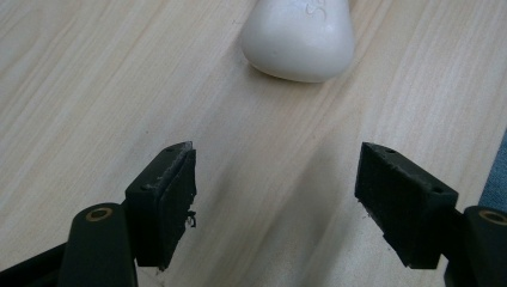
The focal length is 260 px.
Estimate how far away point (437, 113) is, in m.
0.13
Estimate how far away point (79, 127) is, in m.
0.13
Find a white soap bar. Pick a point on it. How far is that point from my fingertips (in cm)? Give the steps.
Where the fingertips would meet: pixel (275, 160), depth: about 11.4 cm
White soap bar: pixel (297, 32), depth: about 11.0 cm
Ahead = object depth - fingertip depth = 11.0 - 11.4 = -0.4 cm
Right of the fingertips: about 0.9 cm
Down from the fingertips: about -5.4 cm
Total distance = sqrt(ahead^2 + right^2 + down^2) = sqrt((-0.4)^2 + 0.9^2 + (-5.4)^2) = 5.5 cm
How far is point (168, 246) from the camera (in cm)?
7.2
